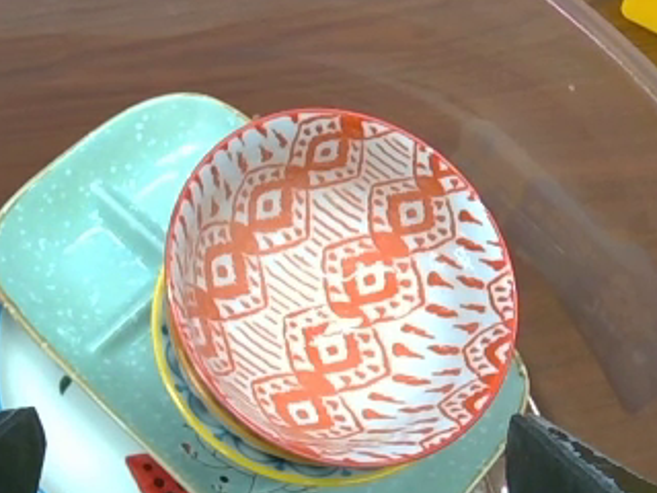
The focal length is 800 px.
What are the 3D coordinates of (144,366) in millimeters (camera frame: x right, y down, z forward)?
(-74, 48, 317)

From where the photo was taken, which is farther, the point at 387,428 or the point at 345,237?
the point at 345,237

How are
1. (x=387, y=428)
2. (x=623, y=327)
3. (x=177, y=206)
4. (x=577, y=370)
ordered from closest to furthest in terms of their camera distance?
(x=177, y=206) → (x=387, y=428) → (x=623, y=327) → (x=577, y=370)

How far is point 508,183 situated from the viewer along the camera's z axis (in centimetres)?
36.2

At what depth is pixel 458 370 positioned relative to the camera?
268 millimetres

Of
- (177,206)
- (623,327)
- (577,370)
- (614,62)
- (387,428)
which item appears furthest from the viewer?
(577,370)

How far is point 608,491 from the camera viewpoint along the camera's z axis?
0.335 ft

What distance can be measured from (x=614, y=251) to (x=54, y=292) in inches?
8.93

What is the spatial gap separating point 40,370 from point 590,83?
23.5cm

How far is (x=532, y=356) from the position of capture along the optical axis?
0.403 metres

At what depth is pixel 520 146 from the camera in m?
0.345

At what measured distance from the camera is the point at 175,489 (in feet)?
0.995

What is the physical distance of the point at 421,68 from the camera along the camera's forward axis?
0.354 meters

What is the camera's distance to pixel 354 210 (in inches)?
11.70

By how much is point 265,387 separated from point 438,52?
0.163 meters

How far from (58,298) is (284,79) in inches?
5.62

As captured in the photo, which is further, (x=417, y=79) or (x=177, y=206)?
(x=417, y=79)

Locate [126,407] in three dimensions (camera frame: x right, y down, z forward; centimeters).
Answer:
(-7.8, 6.2, 30.3)

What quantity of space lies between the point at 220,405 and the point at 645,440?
0.242 meters

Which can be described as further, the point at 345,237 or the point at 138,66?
the point at 138,66

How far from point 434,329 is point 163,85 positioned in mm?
176

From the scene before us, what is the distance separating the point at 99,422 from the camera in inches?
12.06

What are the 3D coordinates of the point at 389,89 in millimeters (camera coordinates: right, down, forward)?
(27, -71, 371)
